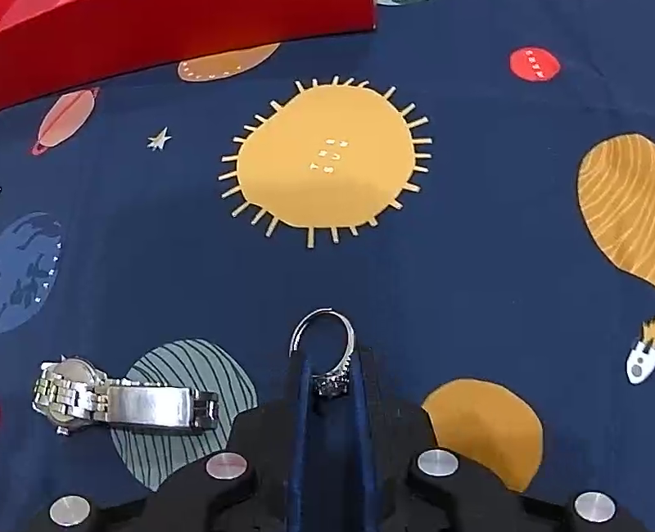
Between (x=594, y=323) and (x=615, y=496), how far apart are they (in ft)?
0.153

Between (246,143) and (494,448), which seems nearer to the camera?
(494,448)

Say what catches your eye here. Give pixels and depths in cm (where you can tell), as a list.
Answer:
- cloth (575,102): 15.9 cm
- silver watch (121,403): 12.8 cm
- silver ring (326,348)
- red tray (182,20): 19.5 cm

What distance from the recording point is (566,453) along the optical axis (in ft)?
0.359

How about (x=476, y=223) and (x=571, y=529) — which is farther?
(x=476, y=223)

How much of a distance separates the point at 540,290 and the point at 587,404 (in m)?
0.034

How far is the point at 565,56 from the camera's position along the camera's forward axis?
17.1cm

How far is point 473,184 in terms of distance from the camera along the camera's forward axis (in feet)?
0.497

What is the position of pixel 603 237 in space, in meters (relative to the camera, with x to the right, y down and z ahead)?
(0.081, -0.008, 0.133)

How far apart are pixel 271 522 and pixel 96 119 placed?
200 millimetres

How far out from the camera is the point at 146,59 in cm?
21.5

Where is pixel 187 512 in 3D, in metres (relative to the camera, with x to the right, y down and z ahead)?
(-0.021, 0.037, 0.068)

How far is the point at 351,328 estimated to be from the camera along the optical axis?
138 millimetres

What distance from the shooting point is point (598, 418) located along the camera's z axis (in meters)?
0.111

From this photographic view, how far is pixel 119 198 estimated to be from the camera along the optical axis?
0.598ft

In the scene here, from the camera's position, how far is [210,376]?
0.141 m

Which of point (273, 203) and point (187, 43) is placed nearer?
point (273, 203)

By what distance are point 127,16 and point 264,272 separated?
13.6cm
